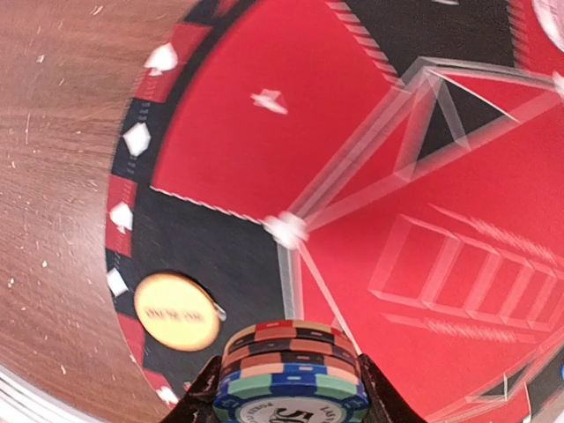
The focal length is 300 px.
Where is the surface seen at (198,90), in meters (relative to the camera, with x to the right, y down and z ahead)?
(-0.041, -0.056, 0.130)

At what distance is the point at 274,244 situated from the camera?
148 mm

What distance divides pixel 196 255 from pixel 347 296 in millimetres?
84

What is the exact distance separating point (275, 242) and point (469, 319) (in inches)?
5.48

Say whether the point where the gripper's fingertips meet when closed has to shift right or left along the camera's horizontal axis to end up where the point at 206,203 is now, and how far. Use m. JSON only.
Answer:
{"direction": "left", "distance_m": 0.040}

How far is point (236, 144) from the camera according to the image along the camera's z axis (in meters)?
0.137

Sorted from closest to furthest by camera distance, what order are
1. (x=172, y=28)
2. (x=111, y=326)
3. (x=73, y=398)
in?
(x=172, y=28), (x=111, y=326), (x=73, y=398)

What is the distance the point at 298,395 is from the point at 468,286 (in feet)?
0.488

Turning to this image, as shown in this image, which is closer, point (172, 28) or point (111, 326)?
point (172, 28)

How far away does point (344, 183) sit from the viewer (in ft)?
0.465

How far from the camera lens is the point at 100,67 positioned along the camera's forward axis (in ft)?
0.416

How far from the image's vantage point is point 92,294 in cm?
15.7

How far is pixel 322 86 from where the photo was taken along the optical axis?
0.131 meters

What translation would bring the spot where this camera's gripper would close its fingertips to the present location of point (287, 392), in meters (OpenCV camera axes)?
(-0.001, -0.015, -0.036)

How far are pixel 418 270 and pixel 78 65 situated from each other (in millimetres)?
222

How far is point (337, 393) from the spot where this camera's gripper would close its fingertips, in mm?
39

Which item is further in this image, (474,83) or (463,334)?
(463,334)

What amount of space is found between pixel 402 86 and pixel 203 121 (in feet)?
0.321

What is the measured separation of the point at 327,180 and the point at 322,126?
0.084ft

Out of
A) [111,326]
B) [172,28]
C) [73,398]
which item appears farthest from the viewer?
[73,398]

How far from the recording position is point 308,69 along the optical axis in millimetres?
129

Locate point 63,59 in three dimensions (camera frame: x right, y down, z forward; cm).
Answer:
(-12.8, -8.6, 12.4)

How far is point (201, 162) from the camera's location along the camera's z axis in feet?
0.453

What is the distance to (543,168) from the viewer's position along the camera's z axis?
141mm

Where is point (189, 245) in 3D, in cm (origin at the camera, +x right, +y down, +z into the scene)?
(-5.0, 1.9, 14.7)

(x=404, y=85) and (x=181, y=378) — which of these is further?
(x=181, y=378)

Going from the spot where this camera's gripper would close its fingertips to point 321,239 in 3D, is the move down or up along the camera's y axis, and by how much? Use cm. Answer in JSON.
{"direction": "up", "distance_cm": 4.0}
